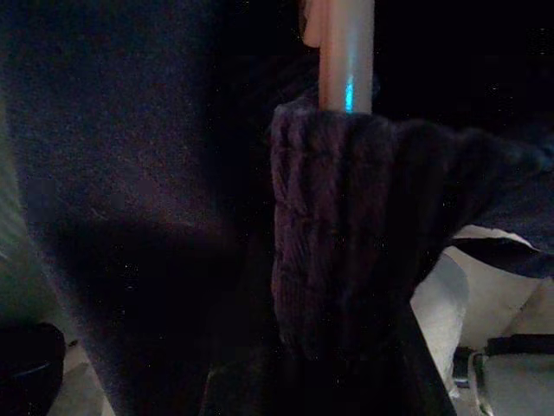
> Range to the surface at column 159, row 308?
89 mm
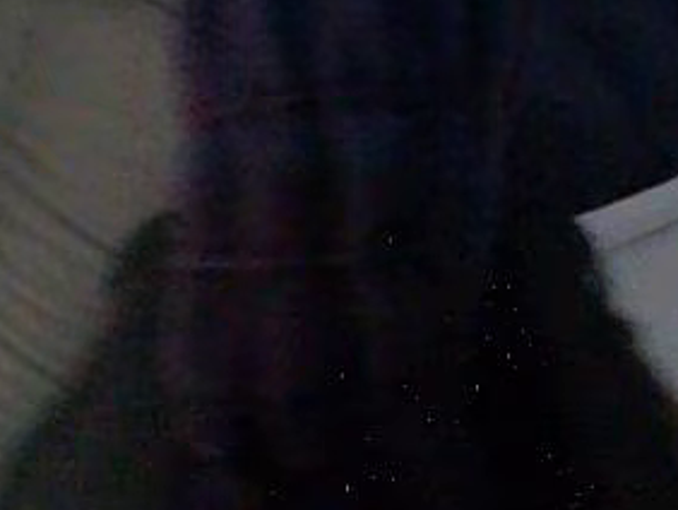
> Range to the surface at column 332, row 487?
63 mm
